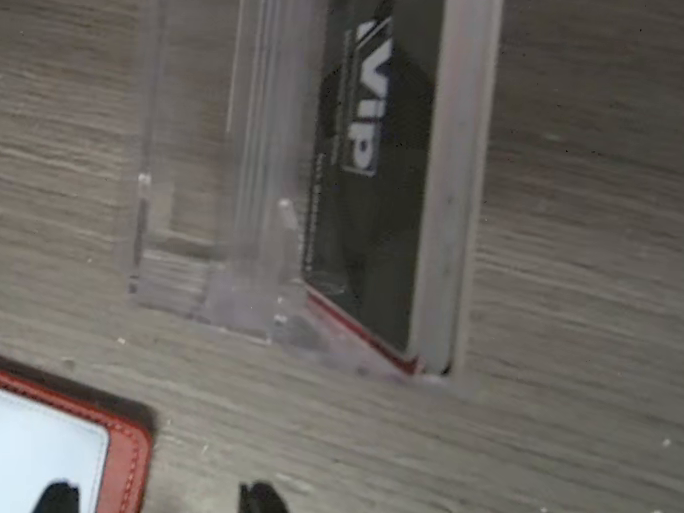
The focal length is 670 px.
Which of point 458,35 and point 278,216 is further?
point 278,216

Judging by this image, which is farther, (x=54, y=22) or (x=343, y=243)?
(x=54, y=22)

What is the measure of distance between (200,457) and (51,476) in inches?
1.73

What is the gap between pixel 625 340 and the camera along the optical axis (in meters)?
0.198

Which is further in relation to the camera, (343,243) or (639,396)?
(639,396)

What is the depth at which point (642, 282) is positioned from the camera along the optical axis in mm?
196

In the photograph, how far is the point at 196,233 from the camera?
0.191m

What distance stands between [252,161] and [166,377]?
2.51 inches

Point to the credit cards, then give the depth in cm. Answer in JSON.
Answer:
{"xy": [380, 106], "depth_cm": 13.9}

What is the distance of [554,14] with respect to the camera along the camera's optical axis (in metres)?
0.185

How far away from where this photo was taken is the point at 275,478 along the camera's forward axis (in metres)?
0.202

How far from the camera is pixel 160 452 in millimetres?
200

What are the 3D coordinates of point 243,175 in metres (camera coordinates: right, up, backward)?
(-0.029, 0.021, -0.188)

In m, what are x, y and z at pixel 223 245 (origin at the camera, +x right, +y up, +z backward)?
(-0.035, 0.003, -0.191)

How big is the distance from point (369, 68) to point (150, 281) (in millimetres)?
90

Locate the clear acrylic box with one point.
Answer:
(208, 46)

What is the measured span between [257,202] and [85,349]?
6.6 cm

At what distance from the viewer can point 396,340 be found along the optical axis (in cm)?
13.1

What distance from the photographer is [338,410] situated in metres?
0.199
